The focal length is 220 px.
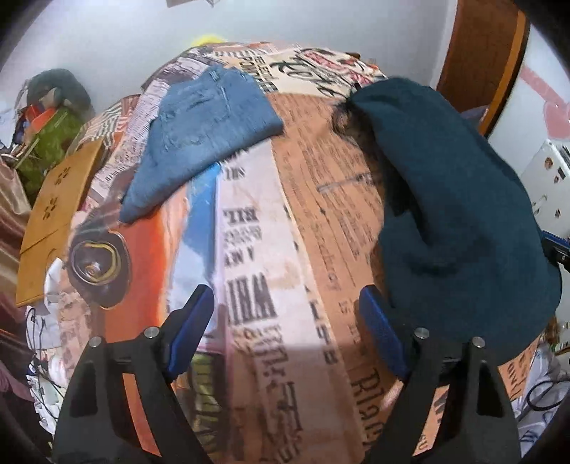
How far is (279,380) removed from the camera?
4.09 inches

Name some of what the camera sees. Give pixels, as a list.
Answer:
- pants (449, 200)

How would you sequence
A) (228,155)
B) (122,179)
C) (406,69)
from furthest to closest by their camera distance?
(406,69) → (122,179) → (228,155)

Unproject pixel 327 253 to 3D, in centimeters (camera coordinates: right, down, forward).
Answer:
(3.0, 1.6, 15.3)

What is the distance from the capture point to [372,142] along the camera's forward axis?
254 millimetres

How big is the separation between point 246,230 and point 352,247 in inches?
3.24

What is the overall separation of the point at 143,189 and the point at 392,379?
31.3 centimetres

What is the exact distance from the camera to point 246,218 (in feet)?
0.592

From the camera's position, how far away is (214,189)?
20.7 cm

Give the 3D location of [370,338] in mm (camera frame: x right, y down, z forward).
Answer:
(50, 63, 111)

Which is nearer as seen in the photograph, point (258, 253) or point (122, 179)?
point (258, 253)

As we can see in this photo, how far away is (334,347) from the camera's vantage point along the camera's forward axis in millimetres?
111

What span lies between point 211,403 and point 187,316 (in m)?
0.073

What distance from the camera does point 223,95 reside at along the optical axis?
284mm

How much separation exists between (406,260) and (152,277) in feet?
0.770

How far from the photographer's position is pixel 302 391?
97 mm

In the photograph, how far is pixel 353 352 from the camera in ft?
0.350

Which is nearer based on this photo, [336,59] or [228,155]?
[228,155]
